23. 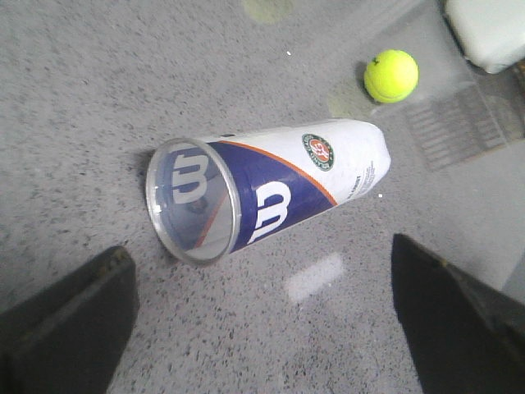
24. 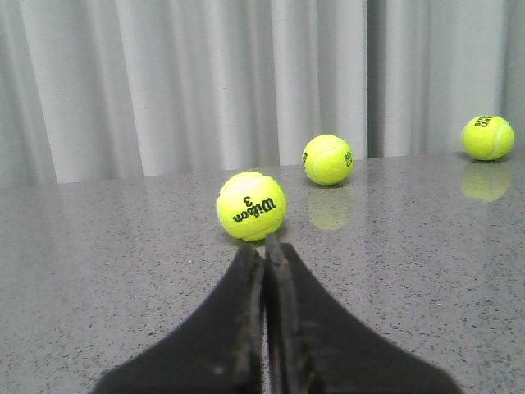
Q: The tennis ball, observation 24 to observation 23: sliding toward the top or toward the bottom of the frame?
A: Toward the top
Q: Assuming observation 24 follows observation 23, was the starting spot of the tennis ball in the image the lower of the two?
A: No
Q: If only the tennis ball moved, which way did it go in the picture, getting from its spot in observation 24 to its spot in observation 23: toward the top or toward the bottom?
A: Toward the top
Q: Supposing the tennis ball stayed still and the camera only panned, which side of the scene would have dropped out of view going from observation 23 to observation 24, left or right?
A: Left
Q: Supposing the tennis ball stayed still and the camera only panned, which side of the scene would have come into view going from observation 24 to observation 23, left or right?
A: Left
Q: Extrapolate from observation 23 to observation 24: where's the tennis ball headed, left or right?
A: Left
